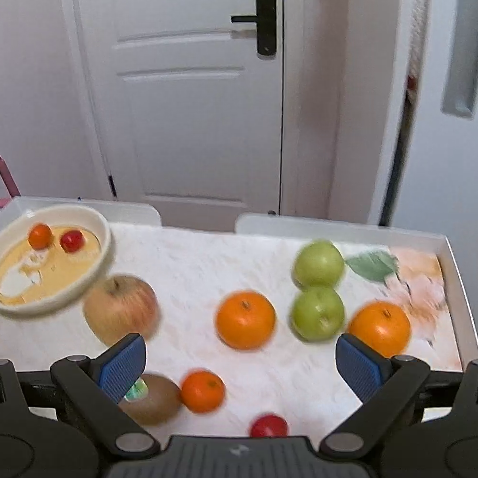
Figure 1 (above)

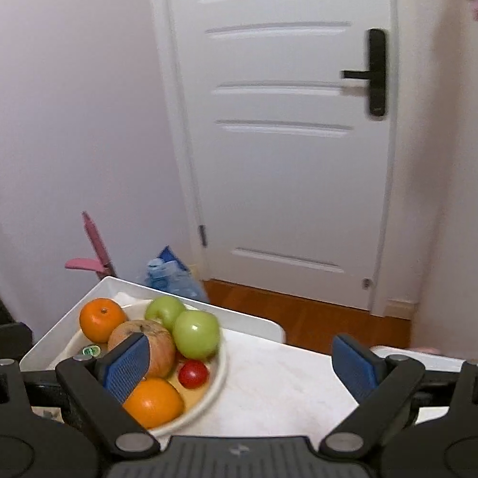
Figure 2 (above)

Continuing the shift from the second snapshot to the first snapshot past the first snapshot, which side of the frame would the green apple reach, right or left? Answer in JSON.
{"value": "right"}

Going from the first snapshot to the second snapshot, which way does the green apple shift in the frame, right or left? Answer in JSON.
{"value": "left"}

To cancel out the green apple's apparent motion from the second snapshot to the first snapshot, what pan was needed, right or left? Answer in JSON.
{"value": "right"}

